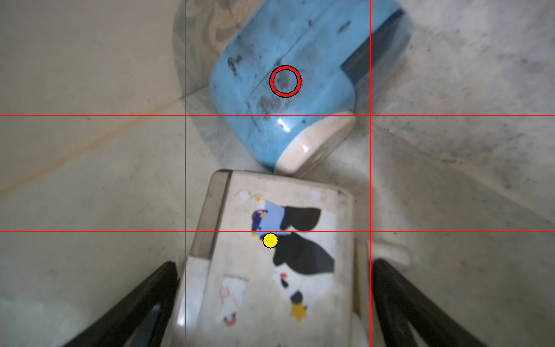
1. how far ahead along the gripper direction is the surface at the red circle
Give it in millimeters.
22
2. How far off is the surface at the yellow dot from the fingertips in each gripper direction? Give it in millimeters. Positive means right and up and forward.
[-1, 32, -9]
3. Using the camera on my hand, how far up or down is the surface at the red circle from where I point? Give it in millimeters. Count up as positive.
81
